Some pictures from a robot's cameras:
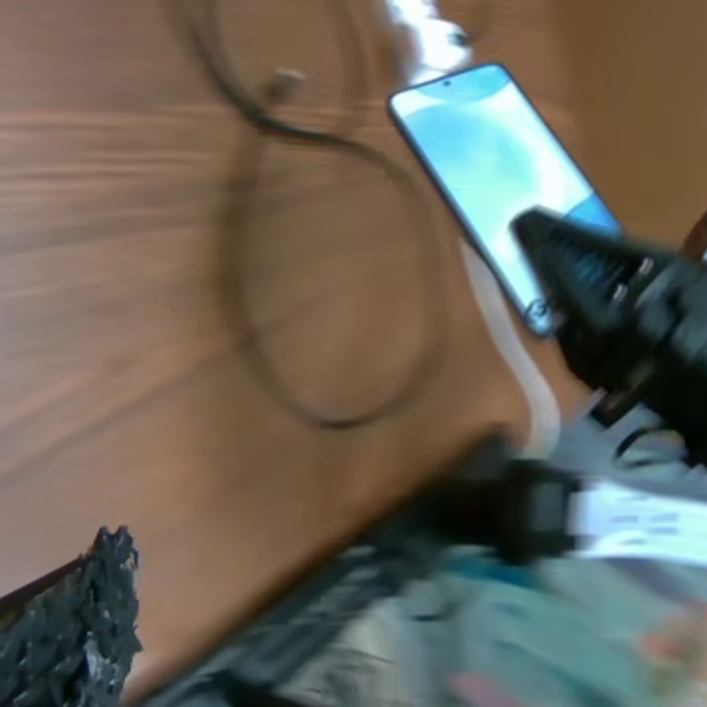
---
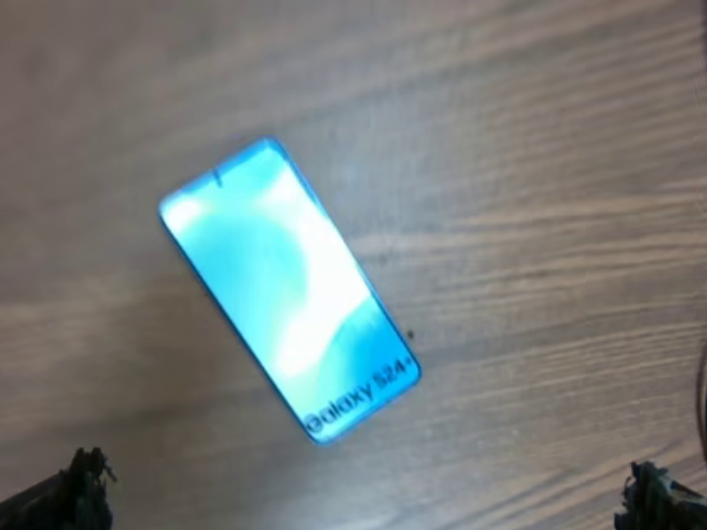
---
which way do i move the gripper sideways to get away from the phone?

right

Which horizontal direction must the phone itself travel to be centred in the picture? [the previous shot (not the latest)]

left

